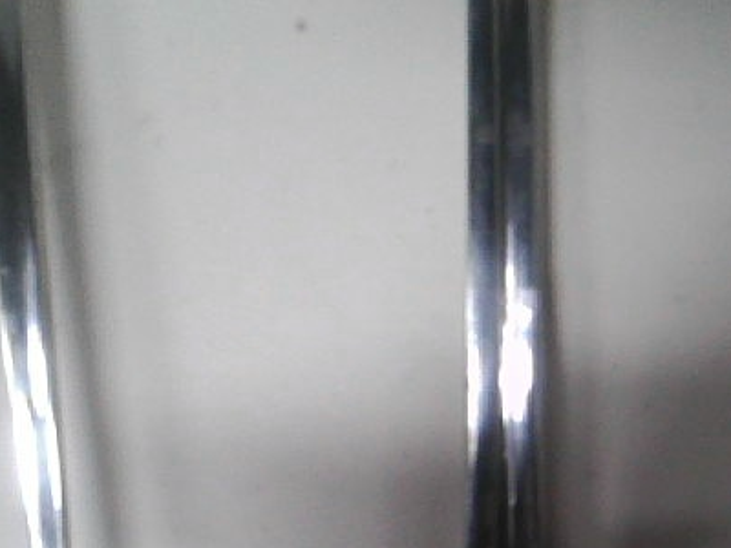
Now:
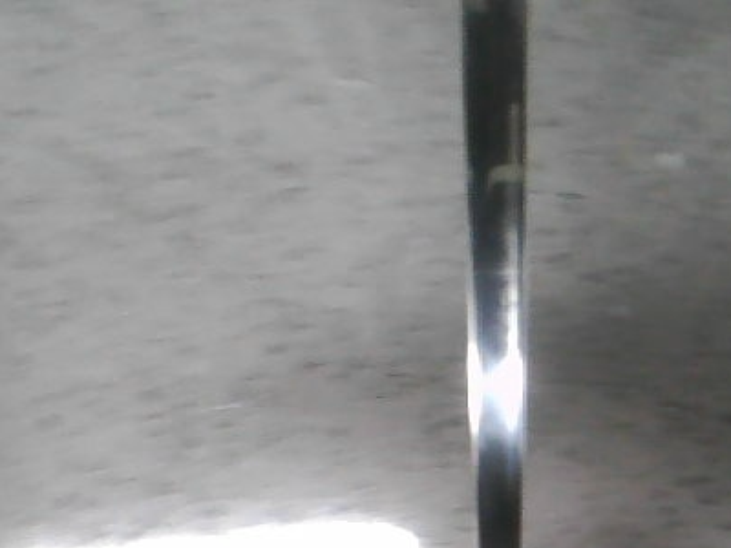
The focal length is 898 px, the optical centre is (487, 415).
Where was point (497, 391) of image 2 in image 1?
moved
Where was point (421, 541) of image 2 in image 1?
out of view
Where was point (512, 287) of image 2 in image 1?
moved
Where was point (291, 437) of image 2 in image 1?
out of view
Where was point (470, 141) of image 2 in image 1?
moved
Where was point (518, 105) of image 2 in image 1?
moved
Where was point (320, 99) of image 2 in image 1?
out of view
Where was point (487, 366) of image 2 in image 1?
moved
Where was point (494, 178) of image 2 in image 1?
moved
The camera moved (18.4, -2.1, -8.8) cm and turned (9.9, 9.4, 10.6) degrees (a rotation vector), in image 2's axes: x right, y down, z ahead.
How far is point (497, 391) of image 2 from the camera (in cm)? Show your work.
In image 1: it moved, so can't triangulate
Depth by eye: about 9.0 cm
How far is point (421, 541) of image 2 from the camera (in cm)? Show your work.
In image 1: out of view, so can't triangulate
Depth by eye: about 21.9 cm
